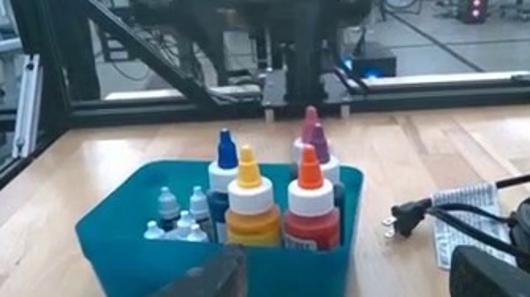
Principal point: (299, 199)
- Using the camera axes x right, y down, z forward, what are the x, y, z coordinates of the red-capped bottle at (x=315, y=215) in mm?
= (8, 10, 296)
